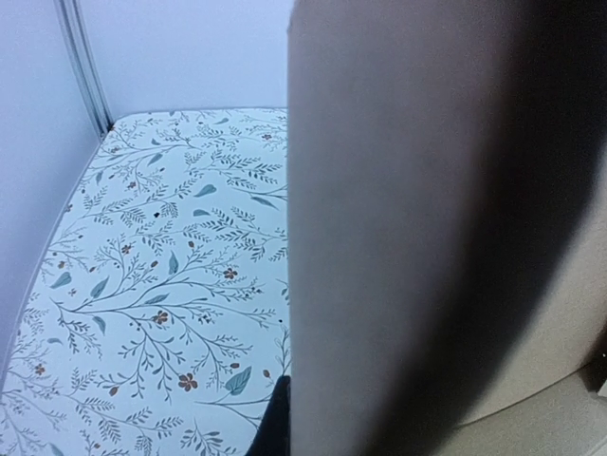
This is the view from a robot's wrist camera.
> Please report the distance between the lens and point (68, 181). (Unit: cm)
Its depth is about 43.2 cm.
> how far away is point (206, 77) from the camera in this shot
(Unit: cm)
I'd say 50.5 cm.
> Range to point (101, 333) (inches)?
Somewhere near 11.4 in.
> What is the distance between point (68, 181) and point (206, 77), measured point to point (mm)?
It's about 292 mm.
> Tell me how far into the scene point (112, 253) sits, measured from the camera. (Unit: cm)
It's 35.3 cm away.
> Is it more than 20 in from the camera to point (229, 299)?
no
